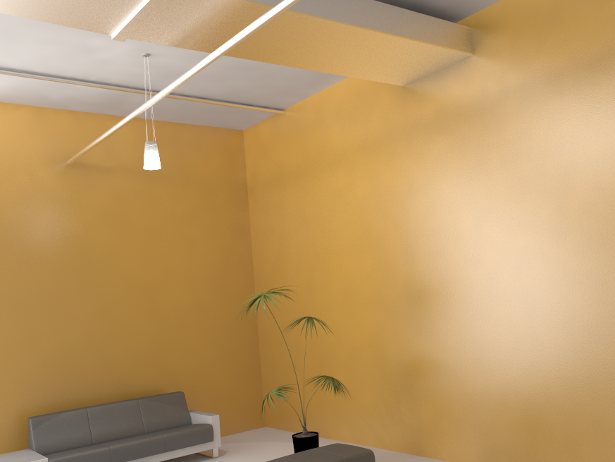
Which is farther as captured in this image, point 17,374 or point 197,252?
point 197,252

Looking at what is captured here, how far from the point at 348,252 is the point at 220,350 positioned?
101 inches

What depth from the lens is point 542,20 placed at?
5.67m

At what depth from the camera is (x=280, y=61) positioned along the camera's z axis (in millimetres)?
5917

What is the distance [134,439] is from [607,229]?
5352 millimetres

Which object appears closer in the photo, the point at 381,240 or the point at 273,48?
the point at 273,48

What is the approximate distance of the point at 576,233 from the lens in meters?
5.42

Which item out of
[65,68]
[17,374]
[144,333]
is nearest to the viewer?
[65,68]

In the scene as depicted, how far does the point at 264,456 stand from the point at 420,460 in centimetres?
191

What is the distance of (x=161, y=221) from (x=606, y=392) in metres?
5.90

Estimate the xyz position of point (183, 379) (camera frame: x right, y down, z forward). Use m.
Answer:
(-1.69, 2.03, 8.58)

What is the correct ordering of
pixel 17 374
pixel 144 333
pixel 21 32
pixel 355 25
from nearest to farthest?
pixel 355 25
pixel 21 32
pixel 17 374
pixel 144 333

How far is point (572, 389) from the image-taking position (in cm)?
546

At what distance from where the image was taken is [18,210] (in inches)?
299

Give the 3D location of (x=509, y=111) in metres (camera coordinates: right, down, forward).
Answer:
(1.93, -1.14, 5.95)

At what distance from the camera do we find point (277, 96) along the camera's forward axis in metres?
8.28

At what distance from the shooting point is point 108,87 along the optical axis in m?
7.32

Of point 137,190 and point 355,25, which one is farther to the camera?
point 137,190

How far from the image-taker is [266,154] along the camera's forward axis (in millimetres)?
9232

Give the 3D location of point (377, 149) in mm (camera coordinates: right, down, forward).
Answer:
(826, -960, 7376)

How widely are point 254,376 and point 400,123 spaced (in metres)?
4.41

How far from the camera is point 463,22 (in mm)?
6374

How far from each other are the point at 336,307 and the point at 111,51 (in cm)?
401
